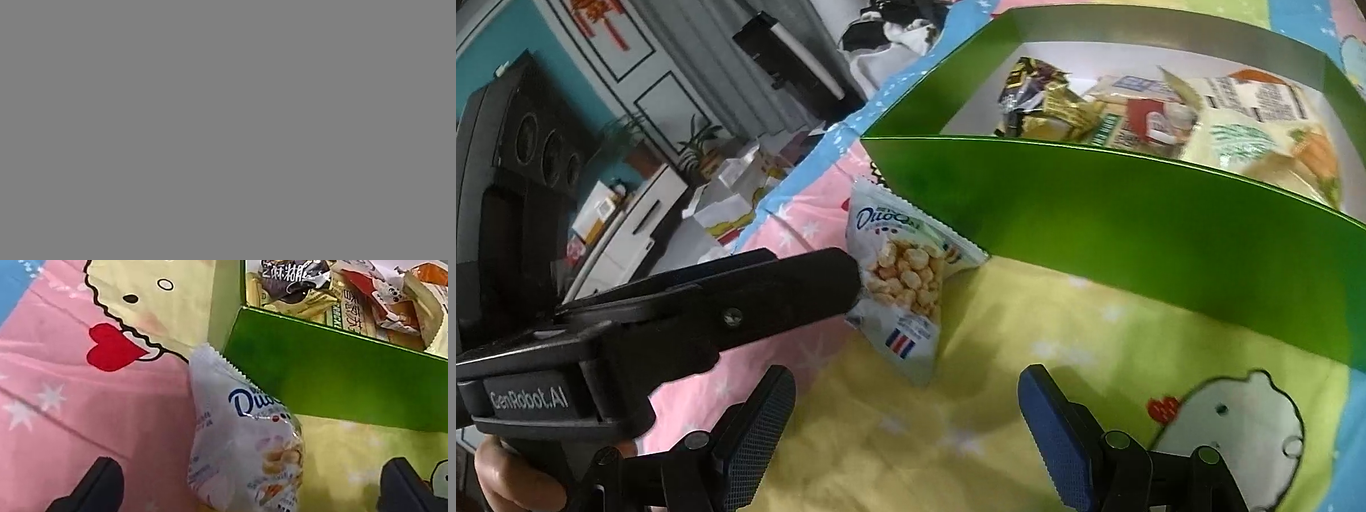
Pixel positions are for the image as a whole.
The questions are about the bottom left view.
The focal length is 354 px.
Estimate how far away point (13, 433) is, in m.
0.12
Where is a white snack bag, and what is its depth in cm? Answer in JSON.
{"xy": [244, 445], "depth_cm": 13.3}
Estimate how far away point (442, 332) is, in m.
0.21
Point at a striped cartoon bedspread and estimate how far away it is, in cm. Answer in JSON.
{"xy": [37, 404], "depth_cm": 13.7}
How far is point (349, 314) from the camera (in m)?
0.25
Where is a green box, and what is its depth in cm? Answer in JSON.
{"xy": [377, 387], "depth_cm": 18.2}
